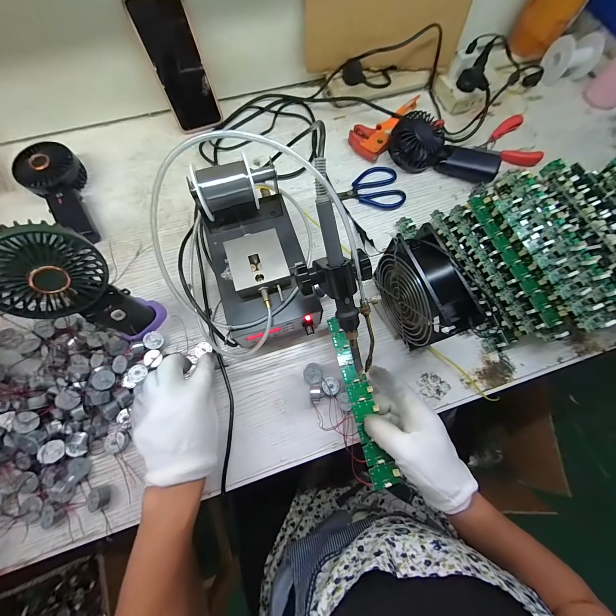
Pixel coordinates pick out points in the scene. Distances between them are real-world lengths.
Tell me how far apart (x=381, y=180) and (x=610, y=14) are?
562 mm

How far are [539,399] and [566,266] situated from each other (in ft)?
2.231

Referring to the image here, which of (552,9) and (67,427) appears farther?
(552,9)

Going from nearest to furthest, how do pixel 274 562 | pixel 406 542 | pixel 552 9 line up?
pixel 406 542
pixel 274 562
pixel 552 9

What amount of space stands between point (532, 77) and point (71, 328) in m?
0.877

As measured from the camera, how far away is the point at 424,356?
0.367m

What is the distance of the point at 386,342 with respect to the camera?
14.50 inches

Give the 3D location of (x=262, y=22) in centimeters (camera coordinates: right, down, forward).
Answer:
(-8.3, -52.4, 49.0)

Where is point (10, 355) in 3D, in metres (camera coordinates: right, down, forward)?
(-0.381, 0.061, 0.341)

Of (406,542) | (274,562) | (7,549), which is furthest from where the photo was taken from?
(274,562)

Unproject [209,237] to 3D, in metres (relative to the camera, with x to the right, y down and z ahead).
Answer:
(-0.127, -0.091, 0.342)

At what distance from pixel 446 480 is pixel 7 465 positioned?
48.8 centimetres

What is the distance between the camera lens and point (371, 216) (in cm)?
43.1

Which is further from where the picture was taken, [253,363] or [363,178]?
[363,178]

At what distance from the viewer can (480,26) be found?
20.49 inches

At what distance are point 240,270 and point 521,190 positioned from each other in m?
0.375

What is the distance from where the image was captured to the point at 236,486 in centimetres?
31.4

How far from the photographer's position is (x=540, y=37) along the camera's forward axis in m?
0.473

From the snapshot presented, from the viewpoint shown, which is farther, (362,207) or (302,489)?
(302,489)

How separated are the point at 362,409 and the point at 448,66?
1.969 ft

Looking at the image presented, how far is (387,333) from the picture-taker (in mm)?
372

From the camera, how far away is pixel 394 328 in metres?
0.366

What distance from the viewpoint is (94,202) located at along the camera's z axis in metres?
0.435
